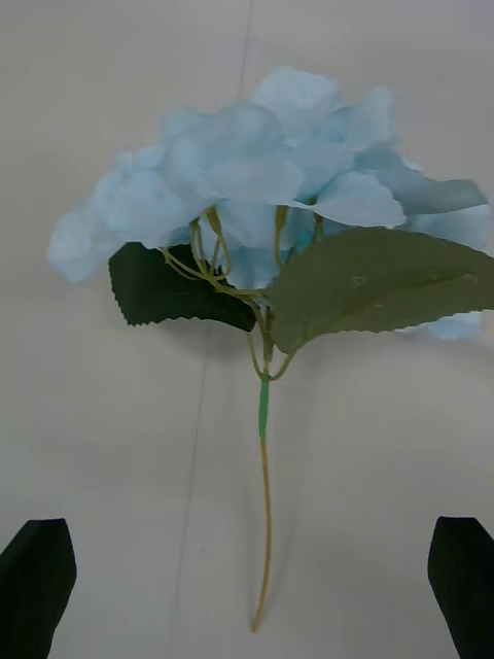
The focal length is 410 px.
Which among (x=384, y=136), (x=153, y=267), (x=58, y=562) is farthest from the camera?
(x=153, y=267)

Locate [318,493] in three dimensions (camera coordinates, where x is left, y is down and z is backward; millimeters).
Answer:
(-44, 93, -230)

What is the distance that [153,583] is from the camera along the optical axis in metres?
0.261

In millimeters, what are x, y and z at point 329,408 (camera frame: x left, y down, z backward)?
(-49, 43, -223)

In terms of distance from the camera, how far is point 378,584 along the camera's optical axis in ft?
0.754

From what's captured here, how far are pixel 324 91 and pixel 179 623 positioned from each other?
1.013 feet

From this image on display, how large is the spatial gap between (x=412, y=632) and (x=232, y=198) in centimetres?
25.8

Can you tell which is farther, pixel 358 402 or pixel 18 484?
pixel 18 484

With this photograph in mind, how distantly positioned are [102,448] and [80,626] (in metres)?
0.135

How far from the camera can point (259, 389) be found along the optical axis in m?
0.230

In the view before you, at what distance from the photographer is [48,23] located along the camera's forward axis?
0.230m

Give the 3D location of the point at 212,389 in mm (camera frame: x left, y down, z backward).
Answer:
(17, 34, -236)

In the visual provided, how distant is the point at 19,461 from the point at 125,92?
24.3 cm

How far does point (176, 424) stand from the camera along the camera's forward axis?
24.3 cm

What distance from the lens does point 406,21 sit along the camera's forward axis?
0.193 metres

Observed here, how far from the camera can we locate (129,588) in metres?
0.266

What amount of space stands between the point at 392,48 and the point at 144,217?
159mm

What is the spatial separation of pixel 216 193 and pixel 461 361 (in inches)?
6.12

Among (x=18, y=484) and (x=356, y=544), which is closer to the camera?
(x=356, y=544)

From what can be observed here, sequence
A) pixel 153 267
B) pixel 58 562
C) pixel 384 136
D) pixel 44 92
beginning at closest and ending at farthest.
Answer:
1. pixel 58 562
2. pixel 384 136
3. pixel 153 267
4. pixel 44 92

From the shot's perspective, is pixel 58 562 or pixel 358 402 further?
pixel 358 402

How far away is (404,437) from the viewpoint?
8.53 inches

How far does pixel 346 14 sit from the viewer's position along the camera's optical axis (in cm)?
19.8
